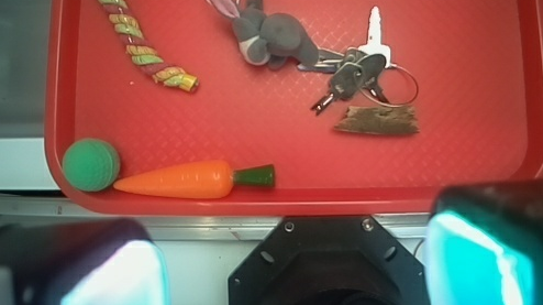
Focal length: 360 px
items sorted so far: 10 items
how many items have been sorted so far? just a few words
10 items so far
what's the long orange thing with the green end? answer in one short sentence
it's a carrot, probably a toy one.
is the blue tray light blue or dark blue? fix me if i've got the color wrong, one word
red
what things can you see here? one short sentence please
there's a red tray with a green ball, a carrot, a grey bunny toy, some keys, a piece of wood or bark and a twisted striped stick.
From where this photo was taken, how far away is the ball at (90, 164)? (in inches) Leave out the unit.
9.9
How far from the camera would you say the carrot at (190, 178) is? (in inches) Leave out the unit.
10.4
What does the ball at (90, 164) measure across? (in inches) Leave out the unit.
1.6
